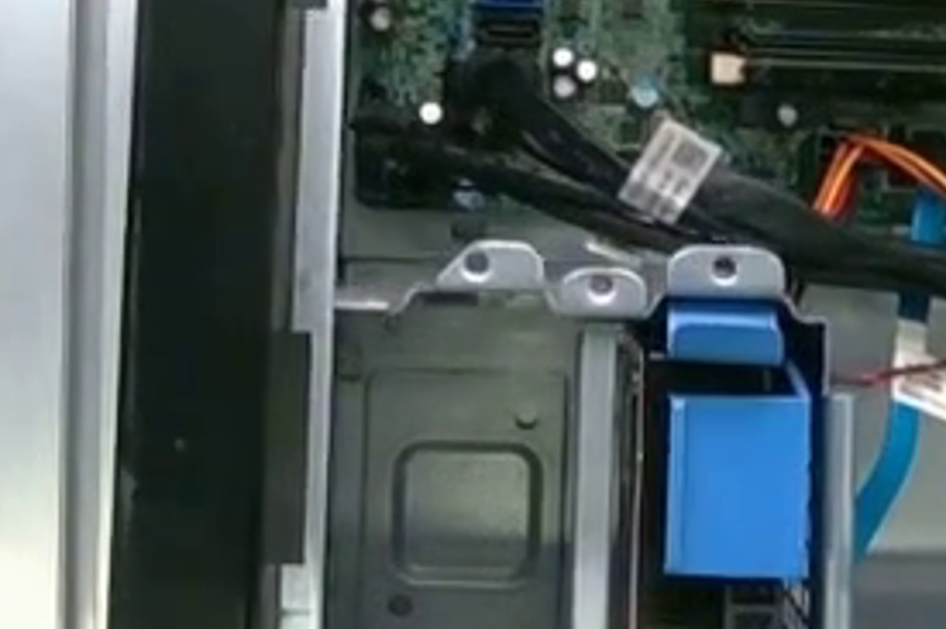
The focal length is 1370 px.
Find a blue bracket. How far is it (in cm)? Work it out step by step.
Location: (737, 451)
Endpoints: (741, 300), (741, 579)
Span in pixels = 579 − 300 = 279 px
Actual span ≈ 4.1 cm
Distance = focal length × actual span ÷ span in pixels = 1370 × 4.1 ÷ 279 = 20.1 cm
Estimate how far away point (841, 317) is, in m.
0.30
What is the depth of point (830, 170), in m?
0.31
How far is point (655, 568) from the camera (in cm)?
20.3
